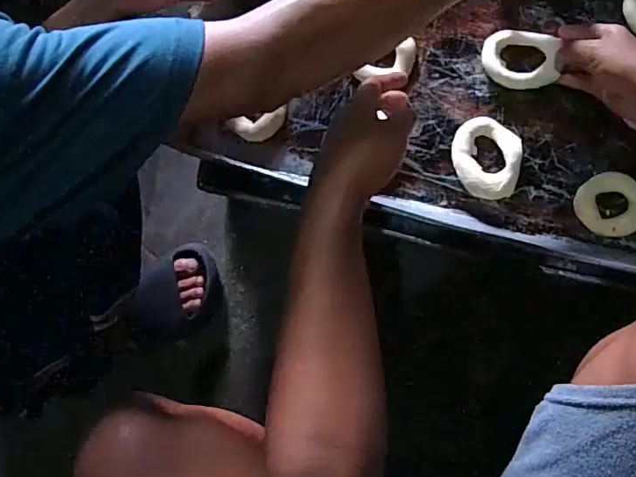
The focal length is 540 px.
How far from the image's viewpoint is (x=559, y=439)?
0.331 metres

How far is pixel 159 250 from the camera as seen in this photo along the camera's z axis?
0.785 m

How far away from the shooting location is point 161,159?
2.588 feet

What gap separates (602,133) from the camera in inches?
20.24

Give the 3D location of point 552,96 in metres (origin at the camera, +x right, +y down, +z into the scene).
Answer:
(0.248, -0.156, 0.530)

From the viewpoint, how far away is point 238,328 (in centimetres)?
74.3

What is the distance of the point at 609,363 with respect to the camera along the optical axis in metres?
0.299

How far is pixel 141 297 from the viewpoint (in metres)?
0.707

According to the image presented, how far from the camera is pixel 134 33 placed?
0.316m

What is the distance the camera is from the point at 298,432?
372 millimetres
